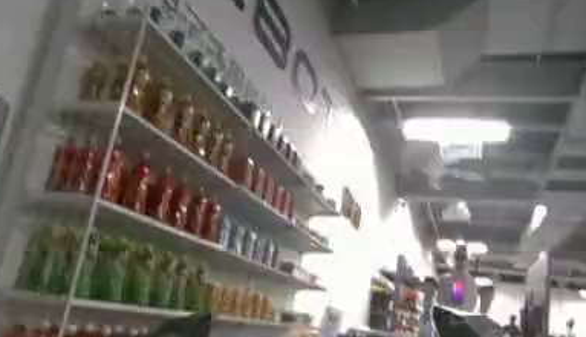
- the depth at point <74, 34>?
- 72.0 inches
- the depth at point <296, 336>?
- 150.8 inches
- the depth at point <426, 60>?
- 196.9 inches
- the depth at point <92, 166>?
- 67.1 inches
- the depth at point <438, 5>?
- 182.4 inches
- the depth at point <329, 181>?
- 196.6 inches
